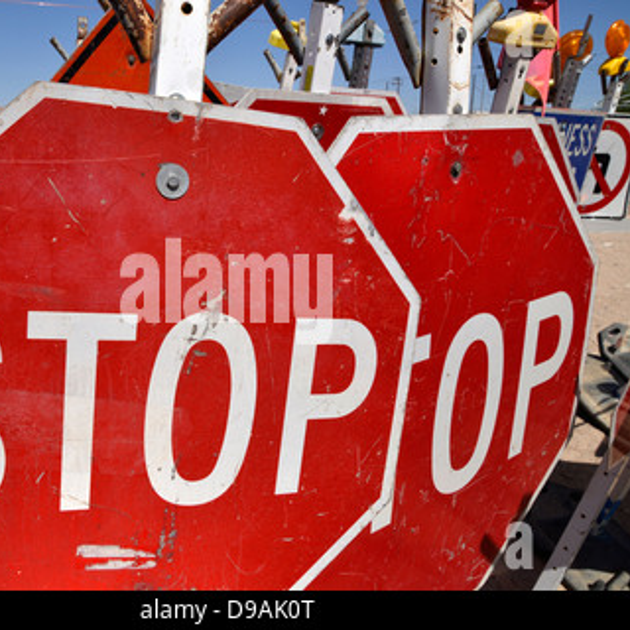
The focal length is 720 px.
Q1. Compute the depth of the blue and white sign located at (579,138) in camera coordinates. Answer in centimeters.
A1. 332.3

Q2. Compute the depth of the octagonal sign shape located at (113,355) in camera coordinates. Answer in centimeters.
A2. 84.8

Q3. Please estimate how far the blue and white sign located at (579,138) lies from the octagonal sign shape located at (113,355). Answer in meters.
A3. 3.163

